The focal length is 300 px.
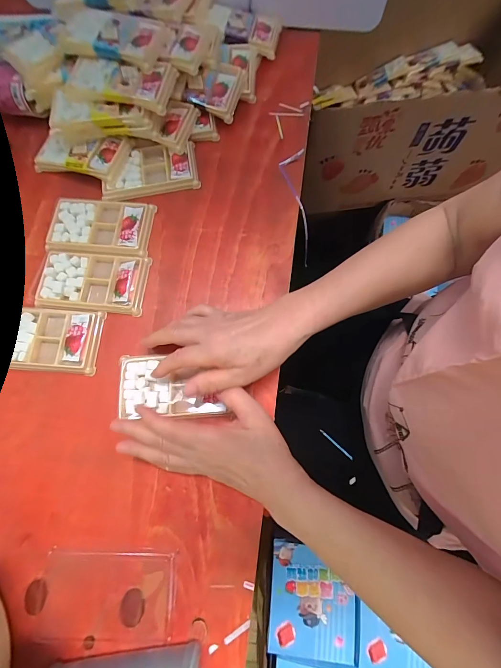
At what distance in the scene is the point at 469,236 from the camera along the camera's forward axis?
11.11 inches

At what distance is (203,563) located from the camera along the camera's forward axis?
0.997 feet

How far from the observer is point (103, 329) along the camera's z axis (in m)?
0.371

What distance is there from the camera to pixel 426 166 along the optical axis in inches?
28.19

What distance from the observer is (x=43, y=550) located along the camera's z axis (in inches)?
12.25

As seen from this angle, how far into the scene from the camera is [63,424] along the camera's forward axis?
13.53 inches

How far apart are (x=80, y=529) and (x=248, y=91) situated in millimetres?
615

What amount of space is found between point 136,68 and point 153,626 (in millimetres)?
642

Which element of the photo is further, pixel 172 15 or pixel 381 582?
pixel 172 15

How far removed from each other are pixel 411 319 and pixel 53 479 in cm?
45.9

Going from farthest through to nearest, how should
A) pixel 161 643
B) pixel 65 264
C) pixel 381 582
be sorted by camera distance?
1. pixel 65 264
2. pixel 161 643
3. pixel 381 582

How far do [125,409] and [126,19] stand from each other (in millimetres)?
507

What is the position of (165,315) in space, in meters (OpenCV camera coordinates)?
(-0.107, -0.023, 0.376)

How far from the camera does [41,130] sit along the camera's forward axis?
45.6 centimetres

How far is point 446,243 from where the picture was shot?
293 mm

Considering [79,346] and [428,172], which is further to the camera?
[428,172]

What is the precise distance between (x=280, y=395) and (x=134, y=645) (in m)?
0.344

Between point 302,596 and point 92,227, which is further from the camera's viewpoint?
point 302,596

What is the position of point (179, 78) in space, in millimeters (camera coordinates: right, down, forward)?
(-101, -363, 424)

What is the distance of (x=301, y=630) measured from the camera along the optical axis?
19.71 inches

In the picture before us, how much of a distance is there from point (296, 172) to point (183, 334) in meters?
0.288

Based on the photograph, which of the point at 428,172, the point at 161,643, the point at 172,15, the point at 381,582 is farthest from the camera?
the point at 428,172

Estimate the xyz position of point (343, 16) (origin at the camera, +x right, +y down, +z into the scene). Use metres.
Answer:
(0.176, -0.604, 0.565)
